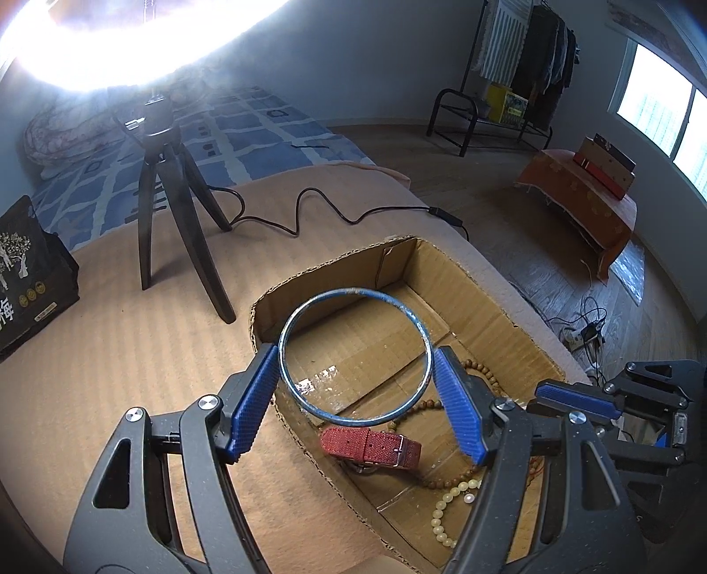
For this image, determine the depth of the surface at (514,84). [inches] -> 60 inches
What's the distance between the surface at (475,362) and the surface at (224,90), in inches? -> 56 inches
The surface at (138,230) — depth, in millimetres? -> 198 millimetres
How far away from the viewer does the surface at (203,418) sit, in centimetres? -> 6 centimetres
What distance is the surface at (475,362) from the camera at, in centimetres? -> 23 centimetres
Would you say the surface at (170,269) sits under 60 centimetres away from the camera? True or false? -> true
